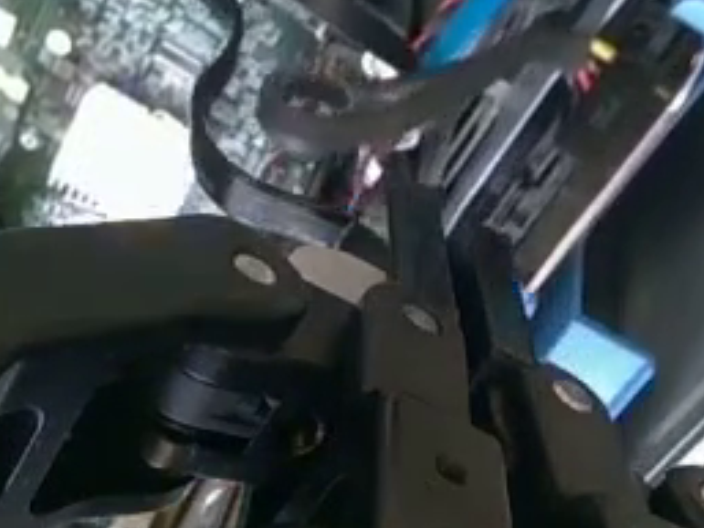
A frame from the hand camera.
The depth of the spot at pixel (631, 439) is 0.25 m.
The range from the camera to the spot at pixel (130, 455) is 0.11 m.
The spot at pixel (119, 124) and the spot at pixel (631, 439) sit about 0.21 m from each other.
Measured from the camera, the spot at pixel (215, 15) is 0.36 m away.
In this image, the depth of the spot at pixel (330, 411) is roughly 0.11 m.
